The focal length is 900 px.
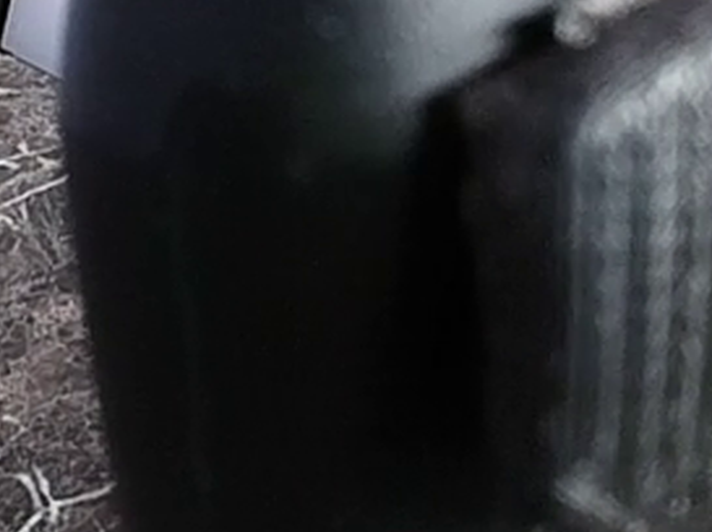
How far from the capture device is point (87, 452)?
17.78 inches

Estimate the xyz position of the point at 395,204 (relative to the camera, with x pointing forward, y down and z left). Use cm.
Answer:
(4.5, -0.3, -0.2)

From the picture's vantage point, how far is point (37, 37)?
33.30 inches

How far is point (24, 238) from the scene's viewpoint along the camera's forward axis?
0.571 m

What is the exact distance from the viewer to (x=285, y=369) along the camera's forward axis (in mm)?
49

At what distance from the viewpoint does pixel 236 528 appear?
5.4 cm

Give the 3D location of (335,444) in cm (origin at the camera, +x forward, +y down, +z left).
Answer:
(5.1, 1.0, 0.1)

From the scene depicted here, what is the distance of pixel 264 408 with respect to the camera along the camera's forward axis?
50 mm

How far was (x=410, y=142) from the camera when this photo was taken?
0.044m

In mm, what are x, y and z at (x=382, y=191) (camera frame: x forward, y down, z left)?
(45, -4, -1)

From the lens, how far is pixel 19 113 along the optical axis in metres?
0.697

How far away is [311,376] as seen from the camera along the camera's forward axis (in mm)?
49
